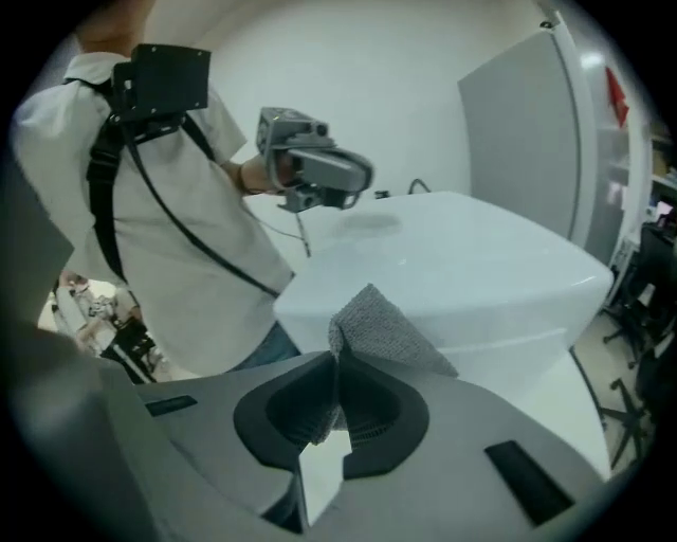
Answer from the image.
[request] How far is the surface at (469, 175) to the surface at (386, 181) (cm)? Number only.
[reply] 51
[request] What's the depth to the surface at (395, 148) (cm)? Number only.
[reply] 77
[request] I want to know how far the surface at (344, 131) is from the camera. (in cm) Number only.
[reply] 78
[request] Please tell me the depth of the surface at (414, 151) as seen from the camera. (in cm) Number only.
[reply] 75
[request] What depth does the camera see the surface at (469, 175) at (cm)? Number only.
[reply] 71
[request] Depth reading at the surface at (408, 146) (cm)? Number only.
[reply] 74
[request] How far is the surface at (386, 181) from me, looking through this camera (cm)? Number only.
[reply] 89
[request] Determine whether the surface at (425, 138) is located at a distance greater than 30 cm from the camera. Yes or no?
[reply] Yes.
